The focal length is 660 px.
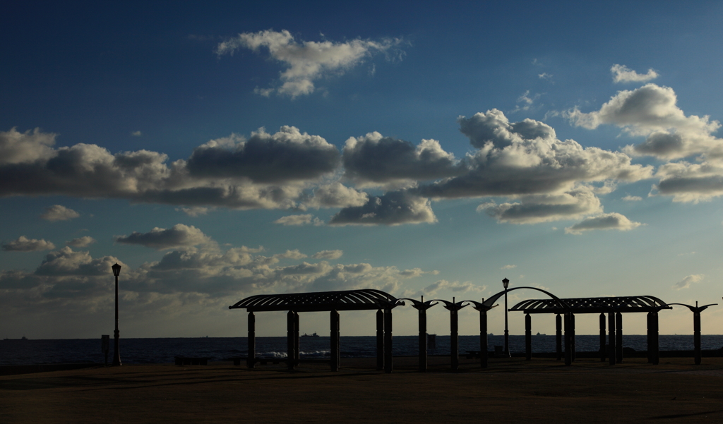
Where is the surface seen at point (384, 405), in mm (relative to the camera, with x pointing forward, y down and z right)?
(16469, 4842, 574)

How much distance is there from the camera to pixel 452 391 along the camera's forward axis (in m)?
20.1

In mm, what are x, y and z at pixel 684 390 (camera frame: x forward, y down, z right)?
(20516, 5570, 10071)

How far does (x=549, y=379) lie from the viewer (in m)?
24.7

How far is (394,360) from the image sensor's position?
4234 centimetres

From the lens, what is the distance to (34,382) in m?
23.2

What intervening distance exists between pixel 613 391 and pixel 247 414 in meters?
11.8

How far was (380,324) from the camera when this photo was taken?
1133 inches

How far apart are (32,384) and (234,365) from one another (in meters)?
12.5

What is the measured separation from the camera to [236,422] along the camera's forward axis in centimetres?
1338

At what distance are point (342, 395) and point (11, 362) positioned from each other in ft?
246

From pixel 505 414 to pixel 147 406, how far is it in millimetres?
8485

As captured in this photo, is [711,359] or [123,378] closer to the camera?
[123,378]

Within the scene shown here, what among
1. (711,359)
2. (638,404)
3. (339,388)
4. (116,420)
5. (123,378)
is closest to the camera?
(116,420)

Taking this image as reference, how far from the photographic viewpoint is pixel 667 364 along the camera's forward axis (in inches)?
1449

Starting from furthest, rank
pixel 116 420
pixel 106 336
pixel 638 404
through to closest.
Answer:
1. pixel 106 336
2. pixel 638 404
3. pixel 116 420

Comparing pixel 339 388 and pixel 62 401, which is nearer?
pixel 62 401

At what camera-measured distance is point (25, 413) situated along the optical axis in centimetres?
1466

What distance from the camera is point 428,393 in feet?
64.1

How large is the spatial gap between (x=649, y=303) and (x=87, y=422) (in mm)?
32171

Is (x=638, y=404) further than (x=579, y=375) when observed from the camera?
No

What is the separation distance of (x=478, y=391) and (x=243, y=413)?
834cm

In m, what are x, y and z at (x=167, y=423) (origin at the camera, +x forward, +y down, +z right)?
(13.21, 4.25, -3.89)
